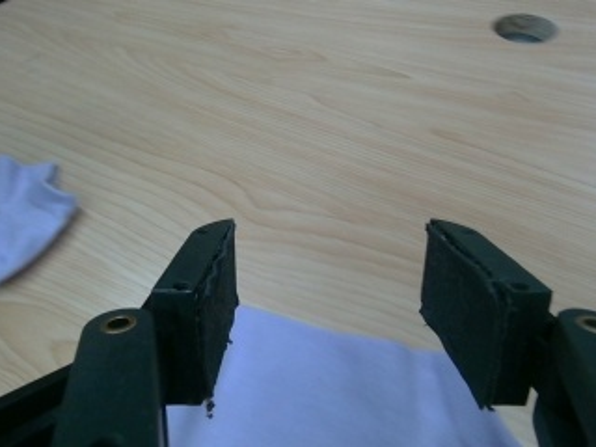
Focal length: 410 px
(1) the depth at the spot at (576, 354) (cm)? Use a full sentence.
Solution: From the lens, the spot at (576, 354) is about 6.0 centimeters away.
(2) What's the z-distance of the spot at (142, 319) from the camera (cm)? Use a full sentence.
Solution: Seen from the camera, the spot at (142, 319) lies at a depth of 6.9 centimeters.
(3) Tell me the distance between the spot at (576, 354) and the spot at (179, 367). Give it in cm. Use a full sentence.
Solution: The spot at (179, 367) lies at a distance from the spot at (576, 354) of about 6.5 centimeters.
(4) Which of the two, the spot at (179, 367) or the spot at (107, 392), is further from the camera? Use a full sentence.
Solution: Of the spot at (179, 367) and the spot at (107, 392), the one sitting further away is the spot at (179, 367).
(5) The spot at (28, 116) or the spot at (328, 284): which one is farther away from the camera? Use a full sentence.
Solution: Looking at the spot at (28, 116) and the spot at (328, 284), the one further back is the spot at (28, 116).
(6) From the camera, how far is the spot at (466, 144) (cm)? Use a full sentence.
Solution: The estimated depth of the spot at (466, 144) from the camera is 25.6 centimeters.
